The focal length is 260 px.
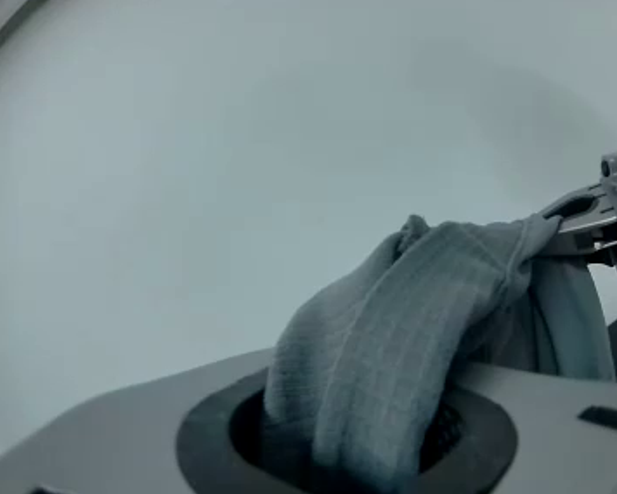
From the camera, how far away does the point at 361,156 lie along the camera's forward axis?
53.8 cm

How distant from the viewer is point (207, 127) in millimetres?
582

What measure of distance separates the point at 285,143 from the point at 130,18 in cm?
77.5

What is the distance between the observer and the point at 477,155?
49.2cm

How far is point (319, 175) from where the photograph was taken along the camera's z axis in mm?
555

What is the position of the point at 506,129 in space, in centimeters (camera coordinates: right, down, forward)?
(46.6, -26.4, 47.4)

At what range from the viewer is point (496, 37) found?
0.449 m

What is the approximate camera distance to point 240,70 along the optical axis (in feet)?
1.836

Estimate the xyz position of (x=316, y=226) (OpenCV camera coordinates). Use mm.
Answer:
(16, -44, 560)

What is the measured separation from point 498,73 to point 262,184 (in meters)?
0.648

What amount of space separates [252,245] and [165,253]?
0.764 ft

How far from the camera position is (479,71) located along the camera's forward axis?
1.545ft

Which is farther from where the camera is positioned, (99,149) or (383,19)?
(99,149)

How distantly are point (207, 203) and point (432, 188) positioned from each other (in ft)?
1.692

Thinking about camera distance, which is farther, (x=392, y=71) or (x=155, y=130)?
(x=155, y=130)

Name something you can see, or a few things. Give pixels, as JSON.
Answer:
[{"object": "cloth", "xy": [378, 331]}]

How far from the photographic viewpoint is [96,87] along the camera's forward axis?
0.629m
